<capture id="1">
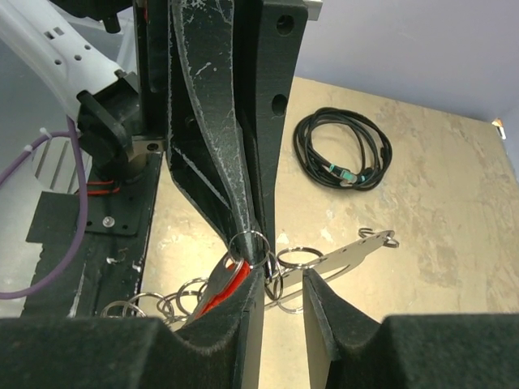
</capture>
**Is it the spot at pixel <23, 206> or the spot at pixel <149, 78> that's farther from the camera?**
The spot at pixel <23, 206>.

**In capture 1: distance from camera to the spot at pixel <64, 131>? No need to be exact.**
50 cm.

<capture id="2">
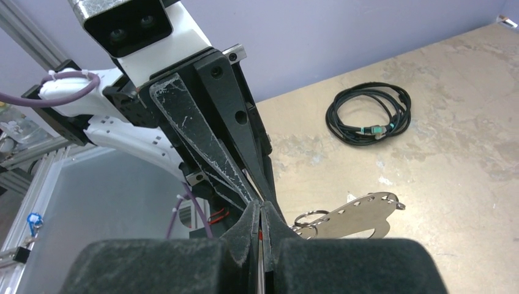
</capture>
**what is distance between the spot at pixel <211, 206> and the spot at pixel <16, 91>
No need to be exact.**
55 cm.

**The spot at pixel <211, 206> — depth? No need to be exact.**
51 cm.

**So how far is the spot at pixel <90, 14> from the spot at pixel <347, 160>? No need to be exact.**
48 cm.

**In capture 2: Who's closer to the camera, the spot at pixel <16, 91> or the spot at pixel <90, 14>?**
The spot at pixel <90, 14>.

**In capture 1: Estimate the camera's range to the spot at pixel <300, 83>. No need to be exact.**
67 cm.

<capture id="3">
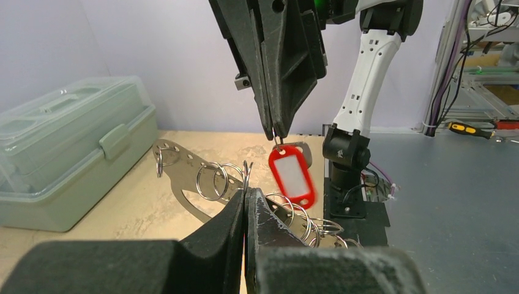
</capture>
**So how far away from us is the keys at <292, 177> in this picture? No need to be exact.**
16 cm.

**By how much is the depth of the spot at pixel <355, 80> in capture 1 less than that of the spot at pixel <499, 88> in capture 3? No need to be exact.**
36 cm.

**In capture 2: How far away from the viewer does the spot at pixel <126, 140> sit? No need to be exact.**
44 cm.

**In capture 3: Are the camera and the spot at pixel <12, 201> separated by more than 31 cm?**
Yes.

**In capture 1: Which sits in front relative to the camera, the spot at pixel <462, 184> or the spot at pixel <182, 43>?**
The spot at pixel <182, 43>.

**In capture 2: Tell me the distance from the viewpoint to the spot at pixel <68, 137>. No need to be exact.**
46 cm.

